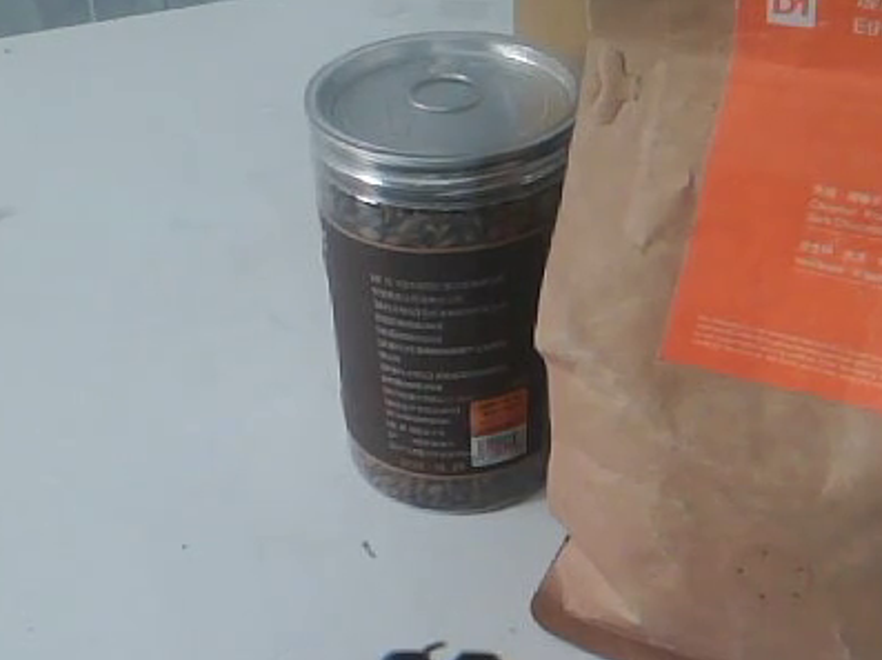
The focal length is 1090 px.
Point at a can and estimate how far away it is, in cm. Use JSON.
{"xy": [443, 267], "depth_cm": 27.1}
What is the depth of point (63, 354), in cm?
40.6
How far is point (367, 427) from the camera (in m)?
0.32
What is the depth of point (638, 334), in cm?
23.2
